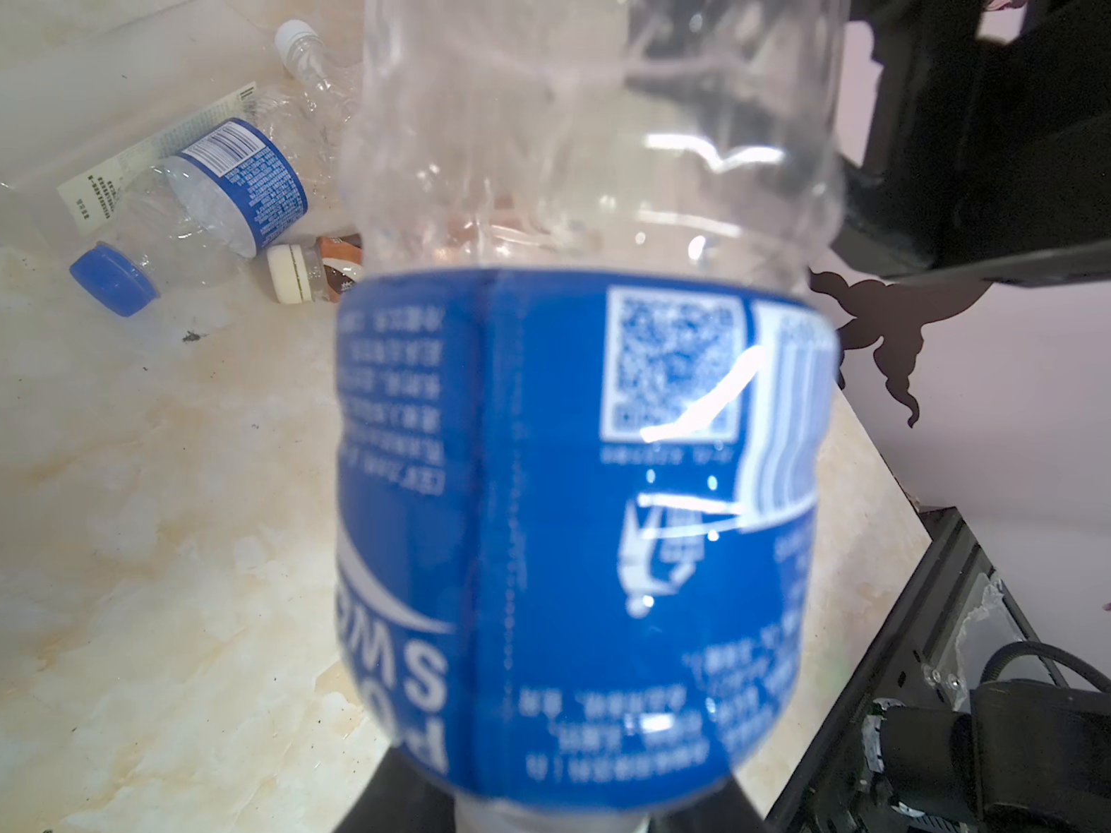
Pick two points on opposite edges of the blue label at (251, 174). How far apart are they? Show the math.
True size ≈ 3.9 cm
Edges: (227, 196), (280, 151)
Apparent size = √((280 − 227)² + (196 − 151)²) = 70 px
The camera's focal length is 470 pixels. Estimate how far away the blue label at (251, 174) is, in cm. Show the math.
Distance = focal length × true size / apparent size = 470 × 3.9 / 70 = 26.2 cm
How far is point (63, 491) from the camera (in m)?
0.217
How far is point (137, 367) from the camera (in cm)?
24.8
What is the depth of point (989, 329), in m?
0.489
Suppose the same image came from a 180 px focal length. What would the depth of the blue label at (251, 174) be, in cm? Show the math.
Distance = focal length × true size / apparent size = 180 × 3.9 / 70 = 10.0 cm
